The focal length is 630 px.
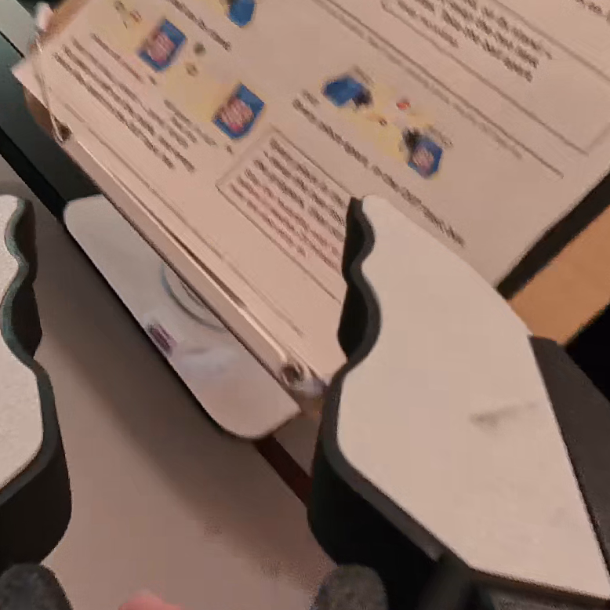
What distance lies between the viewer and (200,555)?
13.87 inches

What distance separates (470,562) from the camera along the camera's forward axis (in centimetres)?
6.9

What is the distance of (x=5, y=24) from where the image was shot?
586 millimetres

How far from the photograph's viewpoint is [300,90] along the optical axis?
341mm

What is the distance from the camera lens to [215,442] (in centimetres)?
40.8

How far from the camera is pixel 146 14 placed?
35.0 centimetres
